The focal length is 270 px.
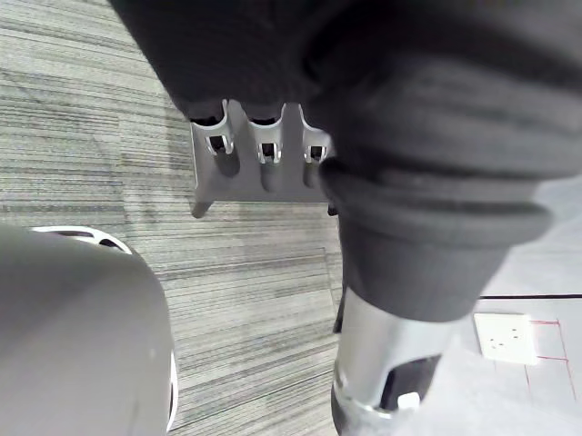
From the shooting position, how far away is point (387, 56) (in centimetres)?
4.4

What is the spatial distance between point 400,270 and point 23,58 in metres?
0.737

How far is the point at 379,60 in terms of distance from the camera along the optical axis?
4.5 centimetres

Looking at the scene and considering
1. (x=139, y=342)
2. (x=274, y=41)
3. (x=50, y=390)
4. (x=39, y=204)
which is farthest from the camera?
(x=39, y=204)

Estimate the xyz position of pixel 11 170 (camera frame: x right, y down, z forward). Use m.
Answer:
(-0.474, -0.095, 0.449)

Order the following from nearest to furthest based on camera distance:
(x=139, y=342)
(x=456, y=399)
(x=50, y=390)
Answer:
1. (x=50, y=390)
2. (x=139, y=342)
3. (x=456, y=399)

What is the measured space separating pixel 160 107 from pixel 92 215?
0.266 metres

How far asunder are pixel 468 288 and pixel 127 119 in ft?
2.186

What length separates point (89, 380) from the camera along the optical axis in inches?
3.23

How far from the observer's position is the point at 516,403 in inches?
19.20

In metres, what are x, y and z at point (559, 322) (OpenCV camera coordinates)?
(0.411, 0.151, 0.435)

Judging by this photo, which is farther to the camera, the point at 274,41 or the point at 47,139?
the point at 47,139

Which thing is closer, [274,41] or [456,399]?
[274,41]

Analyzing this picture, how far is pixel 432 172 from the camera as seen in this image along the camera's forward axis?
0.051 m

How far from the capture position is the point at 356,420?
89 millimetres

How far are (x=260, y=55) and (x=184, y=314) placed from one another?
0.571 meters

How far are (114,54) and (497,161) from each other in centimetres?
74.8

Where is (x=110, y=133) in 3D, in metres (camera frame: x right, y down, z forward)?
(-0.367, -0.184, 0.535)

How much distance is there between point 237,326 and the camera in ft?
1.950

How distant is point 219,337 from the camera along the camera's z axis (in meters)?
0.571

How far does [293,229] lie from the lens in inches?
28.19

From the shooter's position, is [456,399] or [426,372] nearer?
[426,372]

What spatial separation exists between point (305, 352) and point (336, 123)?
69.1cm
